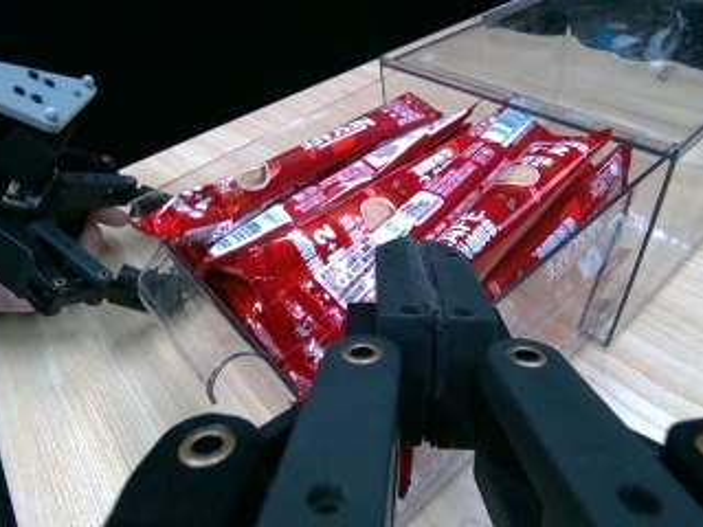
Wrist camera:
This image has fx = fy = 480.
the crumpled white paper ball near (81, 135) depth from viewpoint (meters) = Not visible
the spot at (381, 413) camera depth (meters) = 0.060
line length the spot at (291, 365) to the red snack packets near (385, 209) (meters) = 0.062
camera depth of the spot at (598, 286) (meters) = 0.196
